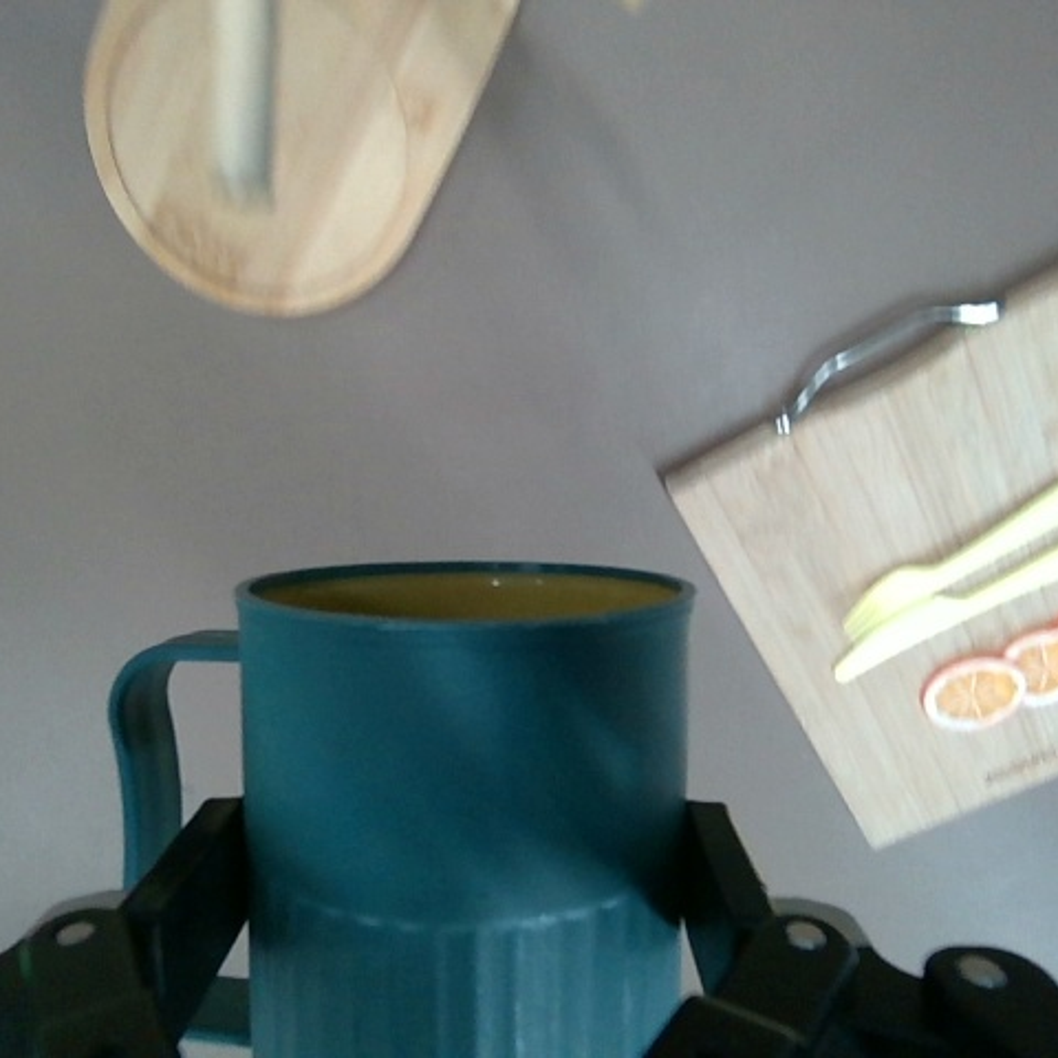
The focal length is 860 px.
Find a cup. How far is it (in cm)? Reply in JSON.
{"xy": [463, 759], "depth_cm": 11.5}
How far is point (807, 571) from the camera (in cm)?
46.0
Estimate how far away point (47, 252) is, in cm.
37.1
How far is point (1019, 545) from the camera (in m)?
0.450
